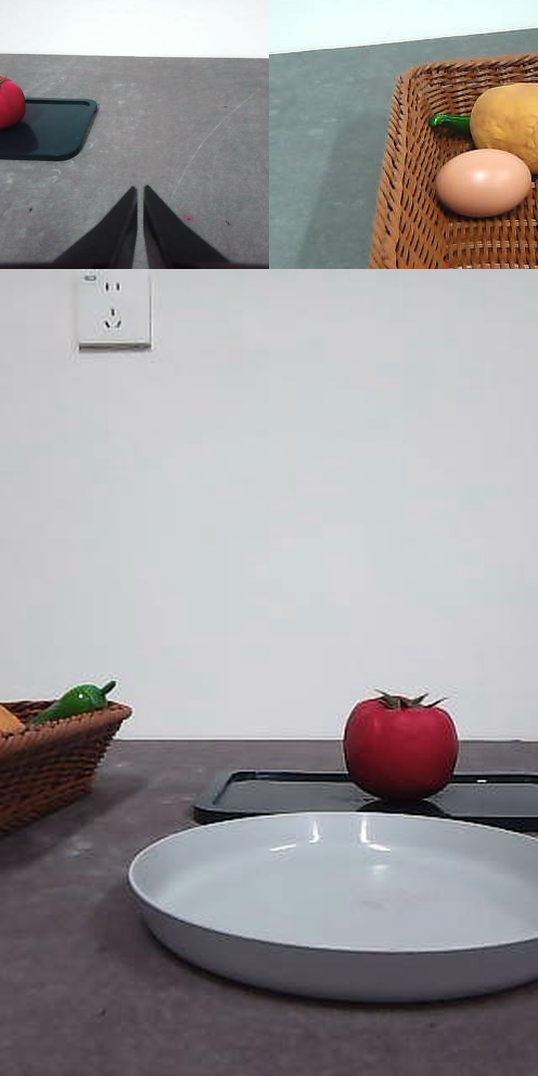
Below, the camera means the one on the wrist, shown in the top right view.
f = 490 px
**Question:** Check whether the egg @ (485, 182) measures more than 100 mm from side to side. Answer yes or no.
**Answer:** no

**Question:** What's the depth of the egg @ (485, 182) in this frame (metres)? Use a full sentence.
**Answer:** The egg @ (485, 182) lies at roughly 0.296 m from the camera.

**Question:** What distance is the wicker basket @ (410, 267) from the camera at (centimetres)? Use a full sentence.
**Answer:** From where the picture was taken, the wicker basket @ (410, 267) is about 24.0 cm away.

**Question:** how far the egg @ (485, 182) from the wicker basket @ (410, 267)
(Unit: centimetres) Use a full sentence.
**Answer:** A string stretched from the egg @ (485, 182) to the wicker basket @ (410, 267) would measure 8.6 cm.

